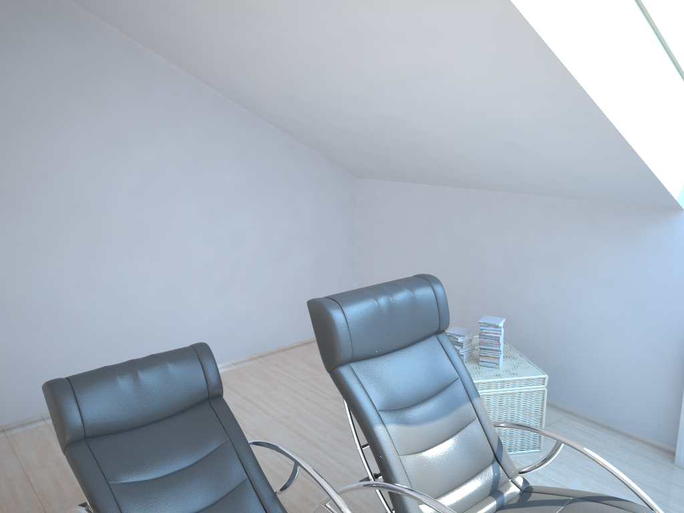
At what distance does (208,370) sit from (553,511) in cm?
163

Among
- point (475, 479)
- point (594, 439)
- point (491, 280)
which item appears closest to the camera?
point (475, 479)

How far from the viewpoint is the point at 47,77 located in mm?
3808

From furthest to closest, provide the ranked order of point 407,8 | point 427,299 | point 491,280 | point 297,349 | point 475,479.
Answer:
point 297,349 → point 491,280 → point 427,299 → point 475,479 → point 407,8

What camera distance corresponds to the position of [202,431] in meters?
2.66

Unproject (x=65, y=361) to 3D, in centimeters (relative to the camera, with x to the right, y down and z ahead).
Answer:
(-195, 74, 417)

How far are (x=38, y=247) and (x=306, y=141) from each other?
2221 mm

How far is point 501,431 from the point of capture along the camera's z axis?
11.8 feet

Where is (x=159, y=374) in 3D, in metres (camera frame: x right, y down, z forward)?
(-0.83, 0.54, 2.71)

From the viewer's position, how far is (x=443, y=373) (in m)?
2.81

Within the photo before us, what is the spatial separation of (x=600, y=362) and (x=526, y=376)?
72 centimetres

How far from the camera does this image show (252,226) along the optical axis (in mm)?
4961

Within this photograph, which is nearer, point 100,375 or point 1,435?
point 100,375

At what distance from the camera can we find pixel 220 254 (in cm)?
481

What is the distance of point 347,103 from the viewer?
3755 millimetres

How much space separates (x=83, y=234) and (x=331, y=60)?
84.9 inches

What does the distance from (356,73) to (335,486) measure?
2.31 metres

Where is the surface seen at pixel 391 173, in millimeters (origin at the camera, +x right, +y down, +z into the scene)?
(418, -698, 4973)

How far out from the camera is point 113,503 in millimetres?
2265

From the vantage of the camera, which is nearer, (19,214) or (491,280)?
(19,214)

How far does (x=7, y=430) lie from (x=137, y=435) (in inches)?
79.6

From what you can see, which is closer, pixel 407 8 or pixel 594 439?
pixel 407 8

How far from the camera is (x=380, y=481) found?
2.37 m
